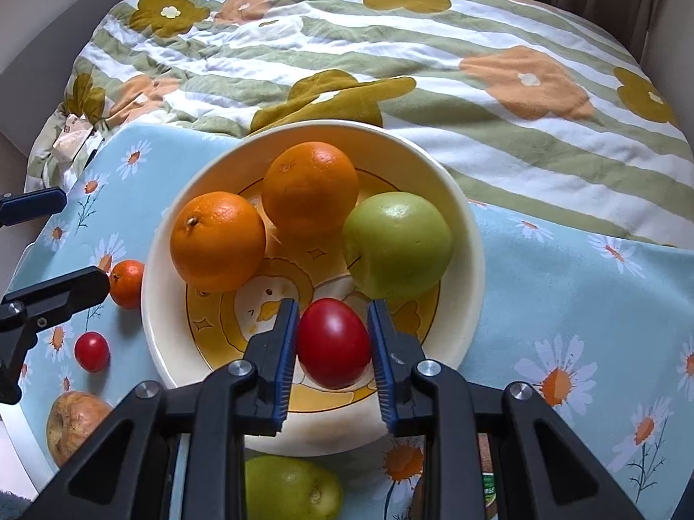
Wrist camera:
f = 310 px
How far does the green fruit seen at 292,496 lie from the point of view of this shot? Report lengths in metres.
0.096

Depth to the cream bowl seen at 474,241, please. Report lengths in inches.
5.7

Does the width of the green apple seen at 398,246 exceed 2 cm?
yes

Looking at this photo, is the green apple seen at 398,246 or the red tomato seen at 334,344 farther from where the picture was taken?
green apple

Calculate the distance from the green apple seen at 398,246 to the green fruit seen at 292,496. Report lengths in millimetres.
122

